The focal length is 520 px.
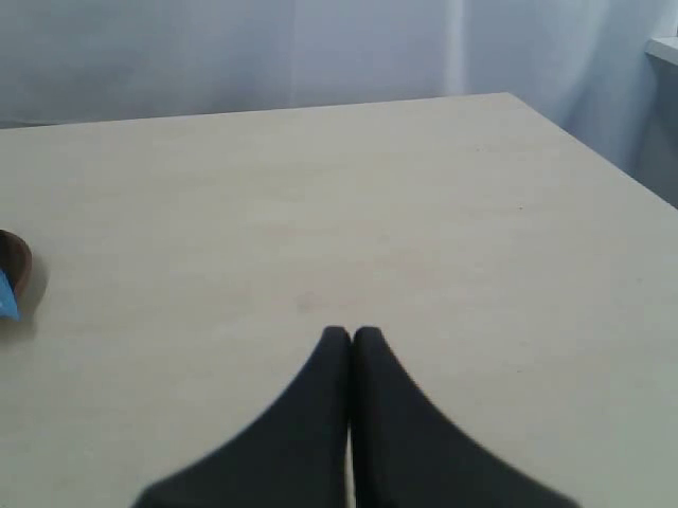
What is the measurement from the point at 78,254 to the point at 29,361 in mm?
110

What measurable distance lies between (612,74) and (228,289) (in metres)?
0.729

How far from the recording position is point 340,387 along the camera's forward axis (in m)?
0.090

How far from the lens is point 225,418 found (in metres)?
0.306

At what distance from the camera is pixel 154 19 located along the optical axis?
2.155 ft

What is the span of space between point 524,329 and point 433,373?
0.079 metres

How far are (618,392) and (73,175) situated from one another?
50.7 cm

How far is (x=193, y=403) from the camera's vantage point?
0.314m

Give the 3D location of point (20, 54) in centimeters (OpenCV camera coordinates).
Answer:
(-39.3, -22.2, 65.2)

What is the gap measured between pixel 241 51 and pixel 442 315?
1.592 ft

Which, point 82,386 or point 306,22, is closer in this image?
point 82,386

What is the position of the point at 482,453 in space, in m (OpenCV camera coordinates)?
(0.019, 0.029, 0.070)

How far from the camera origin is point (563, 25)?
76.5cm

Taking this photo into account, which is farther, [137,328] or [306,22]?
[306,22]

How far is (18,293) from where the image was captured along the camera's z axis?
373mm

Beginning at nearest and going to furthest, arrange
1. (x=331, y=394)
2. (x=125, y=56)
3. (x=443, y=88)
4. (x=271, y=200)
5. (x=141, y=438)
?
(x=331, y=394) → (x=141, y=438) → (x=271, y=200) → (x=125, y=56) → (x=443, y=88)

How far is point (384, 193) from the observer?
20.02 inches

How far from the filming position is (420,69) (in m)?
0.756

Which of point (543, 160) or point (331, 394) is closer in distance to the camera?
point (331, 394)

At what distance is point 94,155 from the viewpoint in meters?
0.564

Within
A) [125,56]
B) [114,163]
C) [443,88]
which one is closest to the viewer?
[114,163]

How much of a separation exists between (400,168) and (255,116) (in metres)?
0.213

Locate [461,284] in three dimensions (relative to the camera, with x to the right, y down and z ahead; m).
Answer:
(0.095, 0.039, 0.402)
